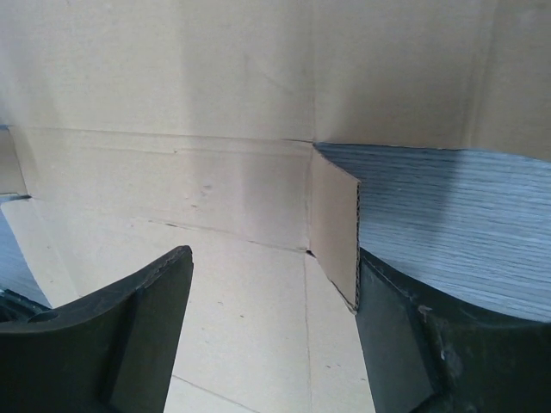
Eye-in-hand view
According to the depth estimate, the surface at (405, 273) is 16.8 cm from the camera.
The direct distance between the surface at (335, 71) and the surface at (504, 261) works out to 10.9 cm.
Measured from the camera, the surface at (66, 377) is 6.2 cm away.
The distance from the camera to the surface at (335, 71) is 14.2 cm.
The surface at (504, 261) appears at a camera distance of 14.5 cm.
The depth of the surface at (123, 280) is 10.3 cm.
